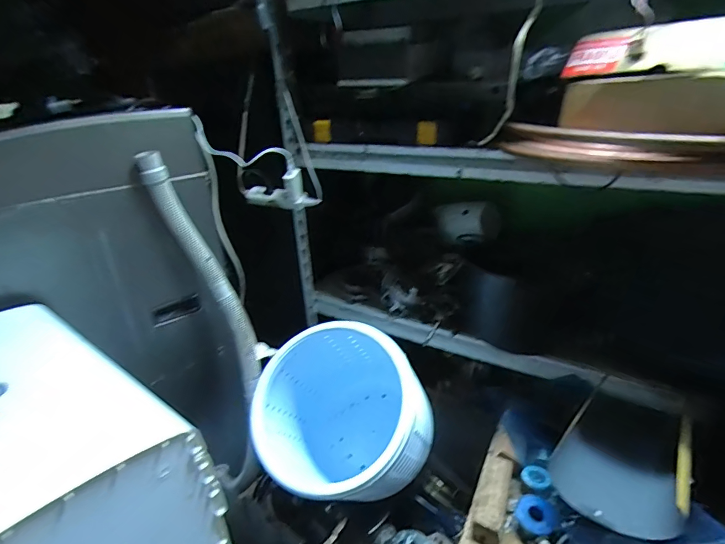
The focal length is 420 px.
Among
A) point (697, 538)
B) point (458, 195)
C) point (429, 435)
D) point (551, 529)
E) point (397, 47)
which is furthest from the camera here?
point (458, 195)

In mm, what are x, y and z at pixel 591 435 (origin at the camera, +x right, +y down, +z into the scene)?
(350, 251, 637)

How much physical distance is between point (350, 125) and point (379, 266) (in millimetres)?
353

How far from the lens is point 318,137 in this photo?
873 millimetres

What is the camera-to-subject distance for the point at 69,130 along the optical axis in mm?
582

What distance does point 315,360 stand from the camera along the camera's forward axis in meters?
0.85

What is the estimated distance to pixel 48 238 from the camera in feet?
2.29

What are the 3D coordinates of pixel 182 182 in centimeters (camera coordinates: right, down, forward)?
(-32.6, -16.1, 75.3)

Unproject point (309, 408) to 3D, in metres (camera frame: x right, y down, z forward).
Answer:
(-0.115, 0.296, 0.901)

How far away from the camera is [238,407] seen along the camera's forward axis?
970 millimetres

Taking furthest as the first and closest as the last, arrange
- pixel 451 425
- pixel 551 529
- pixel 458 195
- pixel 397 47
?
pixel 458 195 > pixel 451 425 > pixel 397 47 > pixel 551 529

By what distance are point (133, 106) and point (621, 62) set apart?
0.78 metres

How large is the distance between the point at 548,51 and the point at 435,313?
1.727ft

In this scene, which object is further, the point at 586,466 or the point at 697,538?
the point at 586,466

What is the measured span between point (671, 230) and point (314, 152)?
0.72m

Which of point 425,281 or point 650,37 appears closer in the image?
point 650,37

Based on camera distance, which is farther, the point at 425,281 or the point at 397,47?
the point at 425,281

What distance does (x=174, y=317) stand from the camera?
81.0 centimetres

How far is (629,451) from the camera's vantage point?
612mm

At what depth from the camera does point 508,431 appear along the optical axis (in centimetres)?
70.5

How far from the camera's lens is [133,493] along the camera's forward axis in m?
0.38

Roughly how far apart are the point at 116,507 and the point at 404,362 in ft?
1.55

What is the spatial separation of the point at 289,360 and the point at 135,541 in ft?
1.39
